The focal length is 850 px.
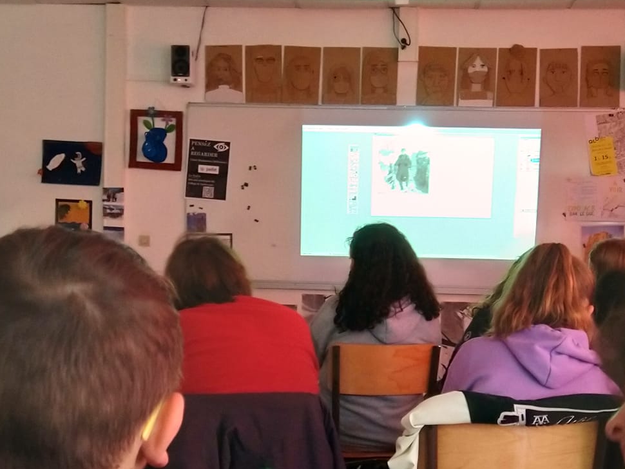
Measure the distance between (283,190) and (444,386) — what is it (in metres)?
2.90

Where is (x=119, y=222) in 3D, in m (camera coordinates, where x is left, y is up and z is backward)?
(1.19, 0.06, -5.30)

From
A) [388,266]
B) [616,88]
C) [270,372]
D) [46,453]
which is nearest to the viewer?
[46,453]

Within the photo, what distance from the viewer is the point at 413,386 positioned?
2580mm

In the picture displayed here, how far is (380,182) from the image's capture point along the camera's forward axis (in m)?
5.24

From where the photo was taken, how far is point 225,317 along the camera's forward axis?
2.06 m

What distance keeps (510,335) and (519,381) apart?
129 millimetres

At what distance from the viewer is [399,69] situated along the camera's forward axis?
5147 mm

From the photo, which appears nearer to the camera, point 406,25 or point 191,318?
point 191,318

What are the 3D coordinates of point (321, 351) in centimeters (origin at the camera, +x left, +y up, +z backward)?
(-3, -42, -300)

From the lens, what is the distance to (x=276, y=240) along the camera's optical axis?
5258 millimetres

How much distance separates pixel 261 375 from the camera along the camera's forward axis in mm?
1992

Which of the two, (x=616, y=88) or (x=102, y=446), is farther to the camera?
(x=616, y=88)

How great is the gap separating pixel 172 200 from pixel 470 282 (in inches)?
74.9

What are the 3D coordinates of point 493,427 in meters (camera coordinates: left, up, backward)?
(-0.35, -0.37, -1.60)

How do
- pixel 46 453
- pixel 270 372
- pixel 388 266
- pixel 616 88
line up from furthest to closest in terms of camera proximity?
1. pixel 616 88
2. pixel 388 266
3. pixel 270 372
4. pixel 46 453

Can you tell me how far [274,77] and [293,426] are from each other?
151 inches

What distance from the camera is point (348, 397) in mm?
2671

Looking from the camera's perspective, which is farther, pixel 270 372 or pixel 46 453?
pixel 270 372

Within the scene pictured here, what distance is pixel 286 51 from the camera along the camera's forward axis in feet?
17.2

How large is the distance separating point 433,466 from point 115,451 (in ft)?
3.35

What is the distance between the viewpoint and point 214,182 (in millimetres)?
5270

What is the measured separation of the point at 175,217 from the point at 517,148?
2.12 meters
